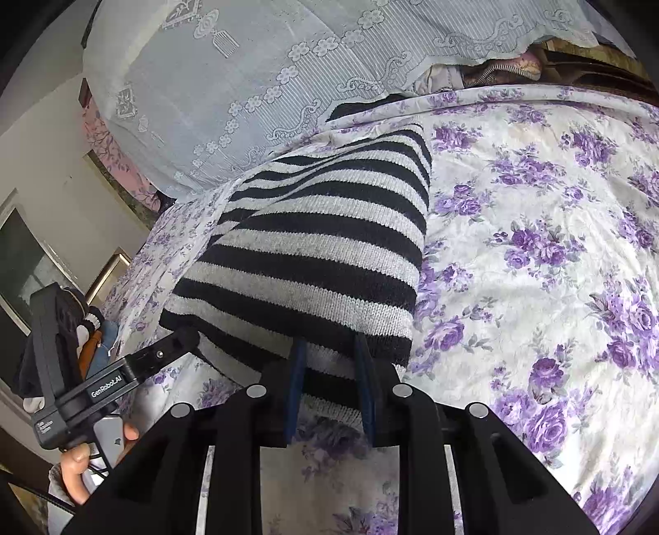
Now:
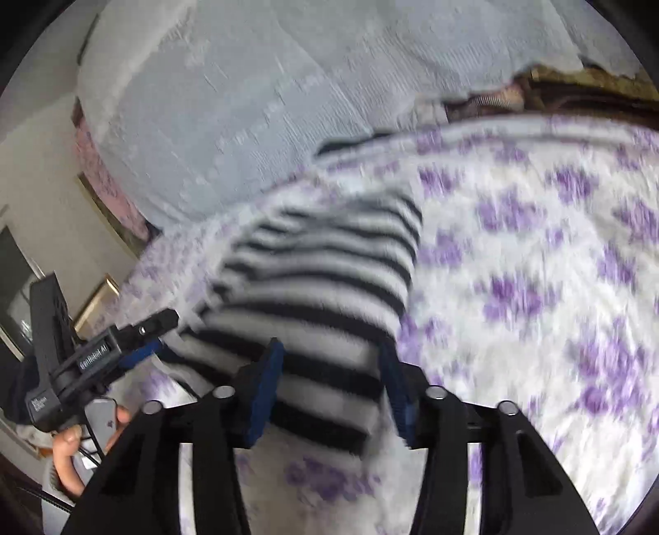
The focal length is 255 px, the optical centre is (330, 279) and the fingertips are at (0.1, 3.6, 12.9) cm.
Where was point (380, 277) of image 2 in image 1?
[393, 219]
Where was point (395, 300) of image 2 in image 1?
[411, 245]
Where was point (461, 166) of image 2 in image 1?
[477, 124]
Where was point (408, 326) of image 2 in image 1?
[426, 274]
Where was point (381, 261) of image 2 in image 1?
[392, 201]
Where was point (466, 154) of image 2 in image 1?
[483, 114]
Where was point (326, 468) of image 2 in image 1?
[336, 420]
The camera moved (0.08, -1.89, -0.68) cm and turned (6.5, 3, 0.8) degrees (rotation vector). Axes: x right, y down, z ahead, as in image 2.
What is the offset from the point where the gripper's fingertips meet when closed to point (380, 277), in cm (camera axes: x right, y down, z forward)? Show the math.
In image 1: (393, 219)
Lens distortion: too large to triangulate
Estimated depth: about 16.0 cm
Right of the camera = (x - centre x) * depth / focal length = (380 - 330) * 16.0 / 255 = 3.1 cm
Down from the camera = (y - centre y) * depth / focal length = (277 - 279) * 16.0 / 255 = -0.1 cm
From the fingertips = (right, down, depth) - fingertips = (3.1, -0.1, 16.0) - (0.1, 3.6, 12.9) = (3.0, -3.7, 3.1) cm
Is that point where the fingertips would close? no
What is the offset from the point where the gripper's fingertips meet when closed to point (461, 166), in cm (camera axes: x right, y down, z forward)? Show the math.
In image 1: (477, 124)
Lens distortion: too large to triangulate
Estimated depth: about 23.6 cm
Right of the camera: about 14.5 cm
Down from the camera: about -12.7 cm
From the fingertips = (right, down, depth) - fingertips = (14.5, -12.7, 23.6) - (0.1, 3.6, 12.9) = (14.4, -16.3, 10.7) cm
Is that point where the fingertips would close? no
